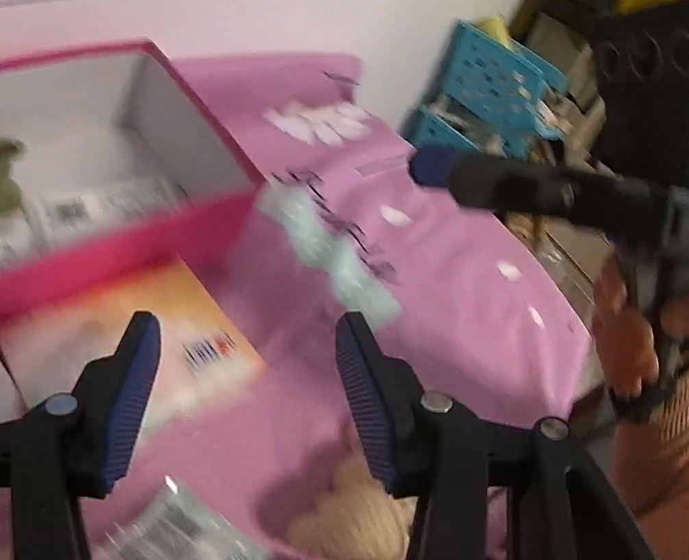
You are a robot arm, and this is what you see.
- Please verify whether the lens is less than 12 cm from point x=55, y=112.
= Nope
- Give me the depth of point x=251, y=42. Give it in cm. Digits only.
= 41.8
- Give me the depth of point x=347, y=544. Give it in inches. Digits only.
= 8.6
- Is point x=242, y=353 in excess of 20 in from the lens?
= Nope
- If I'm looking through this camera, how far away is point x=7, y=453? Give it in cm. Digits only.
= 5.7
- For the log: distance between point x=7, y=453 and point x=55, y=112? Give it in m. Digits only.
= 0.311
